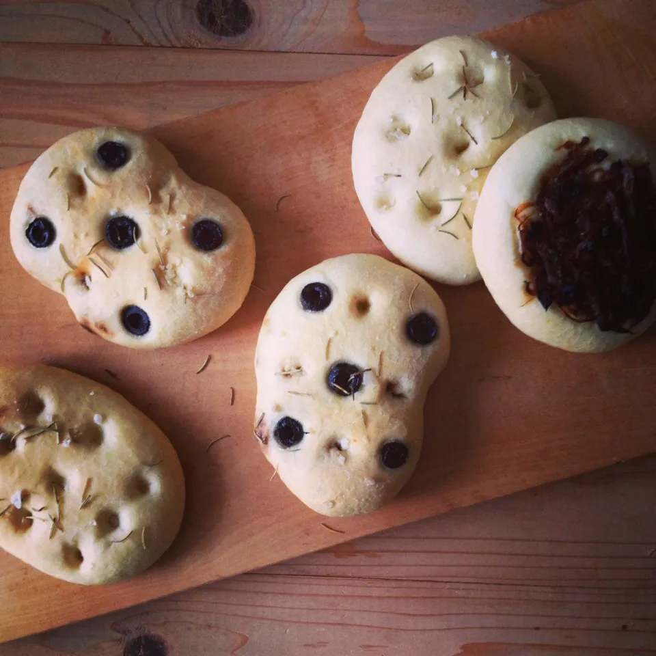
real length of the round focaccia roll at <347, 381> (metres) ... 0.12
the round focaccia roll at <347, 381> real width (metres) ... 0.08
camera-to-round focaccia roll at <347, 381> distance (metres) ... 0.44
